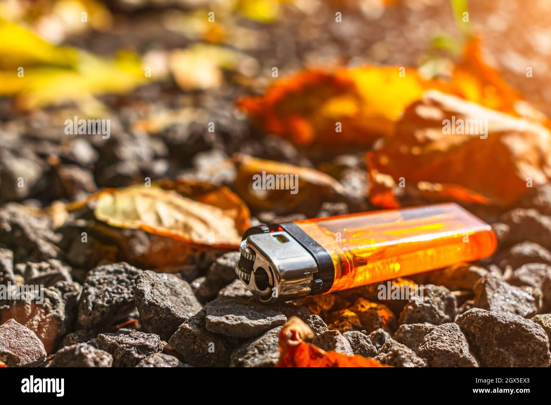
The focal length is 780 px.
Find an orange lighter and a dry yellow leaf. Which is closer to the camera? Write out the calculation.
Orange lighter: pixel (357, 249), depth: about 21.6 cm
Dry yellow leaf: pixel (167, 215), depth: about 24.9 cm
Depths: 21.6 < 24.9
Answer: orange lighter
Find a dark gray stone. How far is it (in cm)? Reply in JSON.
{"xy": [240, 317], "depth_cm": 20.6}
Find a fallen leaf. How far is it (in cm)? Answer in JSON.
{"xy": [372, 99], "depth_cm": 30.5}
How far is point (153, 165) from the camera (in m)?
0.314
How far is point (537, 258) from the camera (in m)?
0.247
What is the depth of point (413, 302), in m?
0.221
